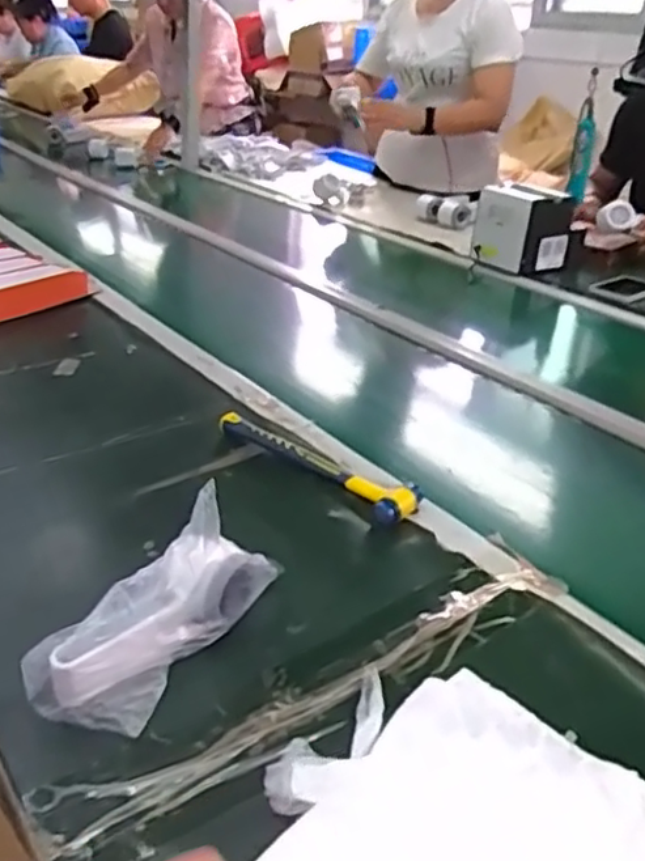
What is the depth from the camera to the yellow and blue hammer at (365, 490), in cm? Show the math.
Edge pixels: (219, 428), (418, 511)
Actual span across the view ≈ 22.5 cm
Apparent span = sqrt((418 - 219)^2 + (511 - 428)^2) = 216 px
Focal length ≈ 780 px
Depth = focal length * actual span / apparent span = 780 * 22.5 / 216 = 81.2 cm
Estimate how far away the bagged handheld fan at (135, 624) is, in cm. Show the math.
Edge pixels: (54, 721), (239, 546)
Actual span across the view ≈ 18.6 cm
Apparent span = sqrt((239 - 54)^2 + (721 - 546)^2) = 255 px
Depth = focal length * actual span / apparent span = 780 * 18.6 / 255 = 56.9 cm
